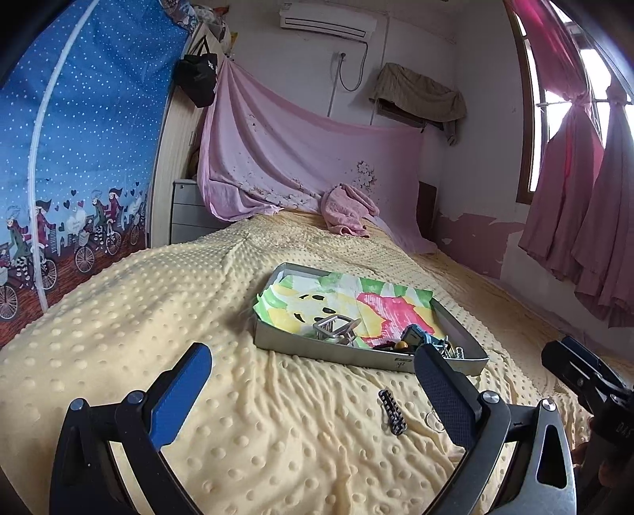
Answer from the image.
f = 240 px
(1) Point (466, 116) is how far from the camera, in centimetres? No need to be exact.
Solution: 135
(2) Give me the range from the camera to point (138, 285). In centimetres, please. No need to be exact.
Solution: 27
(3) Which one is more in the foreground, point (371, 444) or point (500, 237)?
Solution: point (371, 444)
